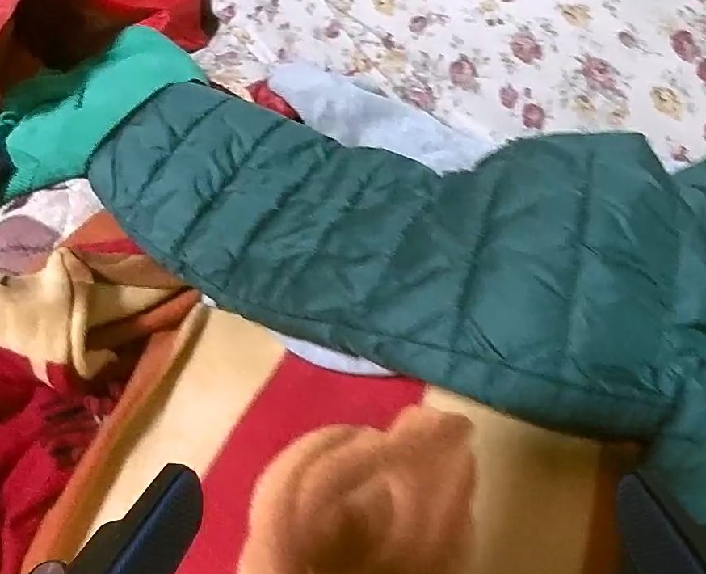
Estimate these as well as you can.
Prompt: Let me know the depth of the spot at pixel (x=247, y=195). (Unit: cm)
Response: 30.9 cm.

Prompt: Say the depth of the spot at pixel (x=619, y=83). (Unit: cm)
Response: 31.9 cm.

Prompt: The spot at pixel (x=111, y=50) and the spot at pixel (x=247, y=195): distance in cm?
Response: 26.8 cm.

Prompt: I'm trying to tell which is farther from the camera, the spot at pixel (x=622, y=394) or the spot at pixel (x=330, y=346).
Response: The spot at pixel (x=330, y=346).

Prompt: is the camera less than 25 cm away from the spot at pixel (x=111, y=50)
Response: No.

